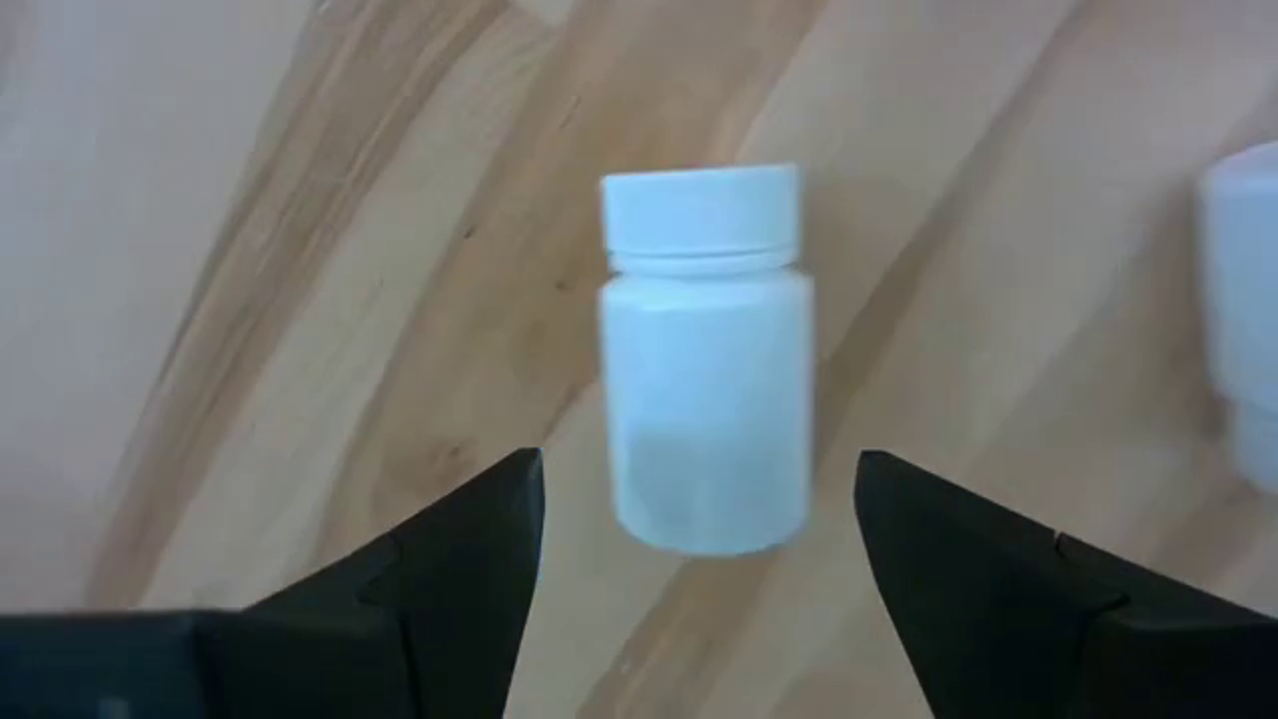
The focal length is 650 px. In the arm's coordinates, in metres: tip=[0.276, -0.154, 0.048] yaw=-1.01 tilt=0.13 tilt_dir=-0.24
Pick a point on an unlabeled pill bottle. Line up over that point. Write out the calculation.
Unlabeled pill bottle: pixel (707, 296)
Where the gripper would land: (698, 465)
Gap right in the picture ≈ 0.001 m
Gap up in the picture ≈ 0.030 m
Picture right, in the arm's axes = (cos(yaw), sin(yaw)) = (cos(-1.01), sin(-1.01)) = (0.532, -0.847)
Picture up, in the arm's axes = (-sin(yaw), cos(yaw)) = (0.847, 0.532)
Move = gap right × picture right + gap up × picture up = 0.001 × (0.532, -0.847) + 0.030 × (0.847, 0.532) = (0.026, 0.015) m
Target = tip + move = (0.276, -0.154) + (0.026, 0.015) = (0.302, -0.139) m
Distance to move = √(0.026² + 0.015²) = 0.030 m
Already lined up (within 0.02 m)? 0.030 ≥ 0.02, so no
